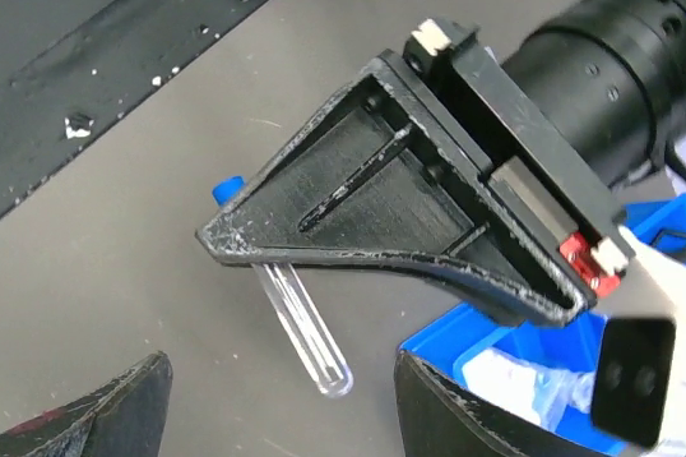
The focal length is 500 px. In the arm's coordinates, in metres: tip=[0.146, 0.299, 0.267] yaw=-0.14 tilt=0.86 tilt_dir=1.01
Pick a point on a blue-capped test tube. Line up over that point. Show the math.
Blue-capped test tube: at (324, 361)
Spot straight below the gripper: (141, 295)
Offset right in the image ≈ 0.026 m
Offset up in the image ≈ -0.004 m
Image right, in the arm's axes = (cos(yaw), sin(yaw)) = (cos(-0.14), sin(-0.14)) = (0.990, -0.140)
Image up, in the arm's axes = (-sin(yaw), cos(yaw)) = (0.140, 0.990)
Move = offset right × image right + offset up × image up = 0.026 × (0.990, -0.140) + (-0.004) × (0.140, 0.990) = (0.025, -0.008) m
Goal = tip + move = (0.146, 0.299) + (0.025, -0.008) = (0.171, 0.291) m
Distance to move = √(0.025² + (-0.008)²) = 0.026 m
Already lined up (within 0.02 m)? 0.026 ≥ 0.02, so no
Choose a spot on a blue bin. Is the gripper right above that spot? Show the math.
Blue bin: at (463, 333)
Spot straight below the gripper: (141, 295)
Offset right in the image ≈ 0.276 m
Offset up in the image ≈ -0.041 m
Image right, in the arm's axes = (cos(yaw), sin(yaw)) = (cos(-0.14), sin(-0.14)) = (0.990, -0.140)
Image up, in the arm's axes = (-sin(yaw), cos(yaw)) = (0.140, 0.990)
Move = offset right × image right + offset up × image up = 0.276 × (0.990, -0.140) + (-0.041) × (0.140, 0.990) = (0.268, -0.079) m
Goal = tip + move = (0.146, 0.299) + (0.268, -0.079) = (0.414, 0.220) m
Distance to move = √(0.268² + (-0.079)²) = 0.279 m
Lined up (within 0.02 m)? 0.279 ≥ 0.02, so no
